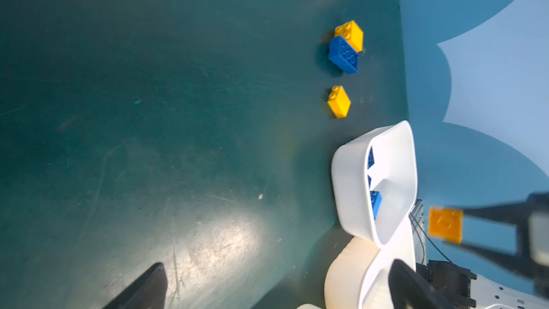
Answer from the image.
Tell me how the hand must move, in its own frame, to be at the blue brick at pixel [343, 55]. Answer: 108 mm right, 44 mm up, 303 mm forward
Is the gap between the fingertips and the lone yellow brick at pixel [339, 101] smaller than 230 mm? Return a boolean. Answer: false
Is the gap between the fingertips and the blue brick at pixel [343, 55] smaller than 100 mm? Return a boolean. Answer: false
